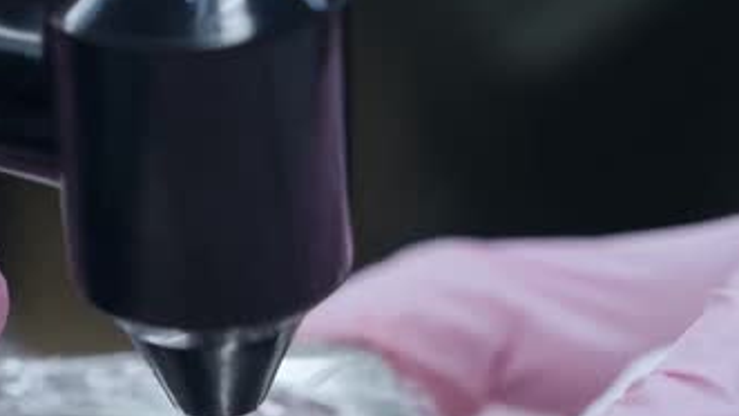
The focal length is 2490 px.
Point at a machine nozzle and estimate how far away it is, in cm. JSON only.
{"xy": [215, 365], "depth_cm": 26.4}
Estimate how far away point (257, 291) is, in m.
0.251
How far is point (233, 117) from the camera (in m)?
0.242
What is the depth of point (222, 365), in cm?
26.4
